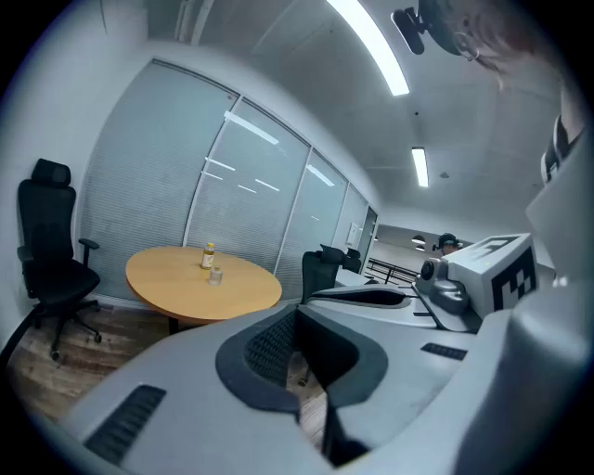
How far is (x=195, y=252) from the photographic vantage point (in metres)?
1.03

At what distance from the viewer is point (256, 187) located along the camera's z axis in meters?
1.44

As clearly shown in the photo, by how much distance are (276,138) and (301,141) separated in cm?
39.7

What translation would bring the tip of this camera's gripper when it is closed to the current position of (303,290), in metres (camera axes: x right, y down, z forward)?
(0.052, 0.389, 1.030)

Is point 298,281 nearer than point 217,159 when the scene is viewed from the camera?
No

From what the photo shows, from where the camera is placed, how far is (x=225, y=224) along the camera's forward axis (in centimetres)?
131.9

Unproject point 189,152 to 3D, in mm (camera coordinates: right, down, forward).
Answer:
(-938, -755, 937)

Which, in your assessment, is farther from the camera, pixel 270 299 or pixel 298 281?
pixel 298 281

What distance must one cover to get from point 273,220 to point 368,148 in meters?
2.53

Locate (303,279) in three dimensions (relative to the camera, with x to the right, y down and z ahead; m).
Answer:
(0.059, 0.342, 1.134)

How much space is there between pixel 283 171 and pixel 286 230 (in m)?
0.75

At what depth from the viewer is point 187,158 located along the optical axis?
36.92 inches

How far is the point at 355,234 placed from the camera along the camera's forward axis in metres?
3.12

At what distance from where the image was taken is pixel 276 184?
158.0cm

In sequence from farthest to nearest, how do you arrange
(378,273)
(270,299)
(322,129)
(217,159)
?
(378,273), (322,129), (217,159), (270,299)

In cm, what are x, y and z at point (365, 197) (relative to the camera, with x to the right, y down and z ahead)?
(161.1, -97.9, 304.7)

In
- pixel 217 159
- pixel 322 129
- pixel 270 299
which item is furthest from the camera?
pixel 322 129

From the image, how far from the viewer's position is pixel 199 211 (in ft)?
3.71

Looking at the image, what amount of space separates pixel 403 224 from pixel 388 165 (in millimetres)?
1779

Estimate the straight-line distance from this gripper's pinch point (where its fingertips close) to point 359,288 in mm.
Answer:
62

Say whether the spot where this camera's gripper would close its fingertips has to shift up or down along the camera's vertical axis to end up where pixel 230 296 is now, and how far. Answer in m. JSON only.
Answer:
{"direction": "down", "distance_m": 0.234}

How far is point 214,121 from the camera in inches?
38.59

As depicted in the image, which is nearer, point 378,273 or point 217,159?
point 217,159

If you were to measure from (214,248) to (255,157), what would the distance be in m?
1.04

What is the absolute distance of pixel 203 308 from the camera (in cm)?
46.7

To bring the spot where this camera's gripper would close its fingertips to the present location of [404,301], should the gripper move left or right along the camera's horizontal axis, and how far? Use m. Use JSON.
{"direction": "right", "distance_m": 0.088}

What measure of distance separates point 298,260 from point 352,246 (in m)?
1.64
